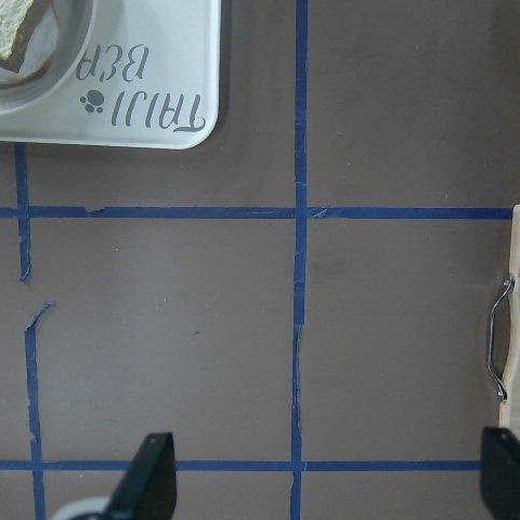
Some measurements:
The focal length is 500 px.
Question: In this picture, the tray located at (155, 43) is left of the gripper or right?
Answer: left

Question: Say whether I should move up or down, in my camera's view, to point at the tray located at (155, 43).
Answer: up

Question: What forward distance along the approach axis separates the fingertips from the tray located at (155, 43)?
Answer: 286 mm

